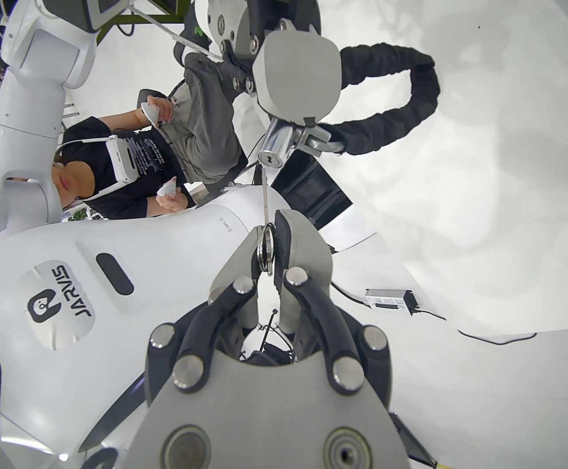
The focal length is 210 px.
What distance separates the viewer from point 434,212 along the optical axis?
14.10 inches

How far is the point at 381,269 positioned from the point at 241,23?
1.359m

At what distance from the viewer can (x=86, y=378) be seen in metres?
0.208

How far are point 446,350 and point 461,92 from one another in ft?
5.168

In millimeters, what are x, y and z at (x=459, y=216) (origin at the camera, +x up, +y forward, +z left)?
(19, 332, -308)

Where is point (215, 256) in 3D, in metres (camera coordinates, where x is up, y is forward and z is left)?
(-0.056, 0.419, 0.117)

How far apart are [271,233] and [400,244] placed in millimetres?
419

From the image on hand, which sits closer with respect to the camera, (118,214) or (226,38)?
(226,38)

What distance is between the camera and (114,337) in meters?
0.233

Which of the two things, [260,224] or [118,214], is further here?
[118,214]

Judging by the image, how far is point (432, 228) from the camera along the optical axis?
0.372 metres

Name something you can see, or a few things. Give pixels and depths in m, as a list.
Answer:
- keyhole (270, 160): 0.128 m

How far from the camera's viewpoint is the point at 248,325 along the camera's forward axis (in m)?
0.087

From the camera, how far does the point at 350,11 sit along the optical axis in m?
0.296

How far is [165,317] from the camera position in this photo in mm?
290

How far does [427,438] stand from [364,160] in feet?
9.297

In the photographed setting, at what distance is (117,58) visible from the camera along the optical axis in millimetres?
2163

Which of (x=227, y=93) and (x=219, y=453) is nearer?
(x=219, y=453)
